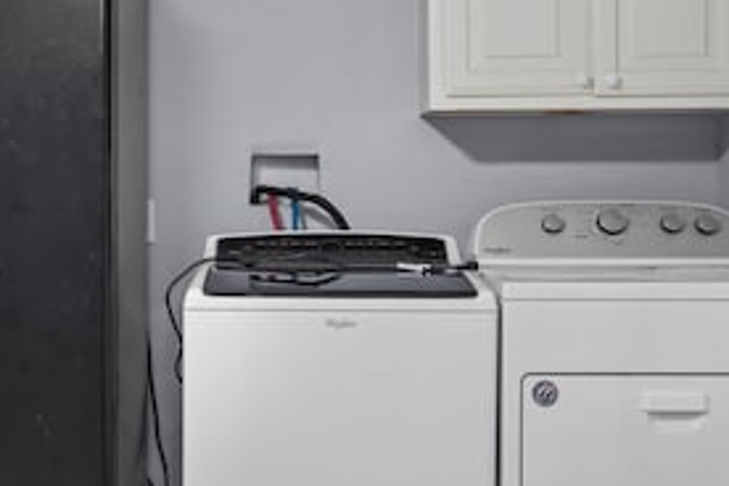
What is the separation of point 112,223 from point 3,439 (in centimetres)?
52

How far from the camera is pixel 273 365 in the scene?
8.03ft

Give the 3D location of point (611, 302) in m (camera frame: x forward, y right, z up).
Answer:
(2.52, 0.52, -0.12)

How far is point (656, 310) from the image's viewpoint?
2.52 metres

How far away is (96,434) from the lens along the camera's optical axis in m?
2.47

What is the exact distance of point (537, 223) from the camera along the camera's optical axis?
314 cm

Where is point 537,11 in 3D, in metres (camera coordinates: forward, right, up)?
(2.91, 0.43, 0.58)

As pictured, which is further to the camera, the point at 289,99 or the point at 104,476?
the point at 289,99

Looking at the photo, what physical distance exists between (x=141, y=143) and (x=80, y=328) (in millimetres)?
699

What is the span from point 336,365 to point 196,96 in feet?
3.61

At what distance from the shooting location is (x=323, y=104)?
10.7 feet

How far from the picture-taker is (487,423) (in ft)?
8.21

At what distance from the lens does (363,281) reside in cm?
260

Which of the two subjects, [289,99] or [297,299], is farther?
[289,99]

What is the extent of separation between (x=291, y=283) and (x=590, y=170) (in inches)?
44.3

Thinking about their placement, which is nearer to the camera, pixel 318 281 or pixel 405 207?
pixel 318 281

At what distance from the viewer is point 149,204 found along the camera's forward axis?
319 cm

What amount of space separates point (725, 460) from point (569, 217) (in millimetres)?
830

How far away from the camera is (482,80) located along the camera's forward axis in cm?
292

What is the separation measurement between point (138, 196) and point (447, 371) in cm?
96

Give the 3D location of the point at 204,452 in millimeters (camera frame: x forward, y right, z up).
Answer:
(2452, -343, -447)
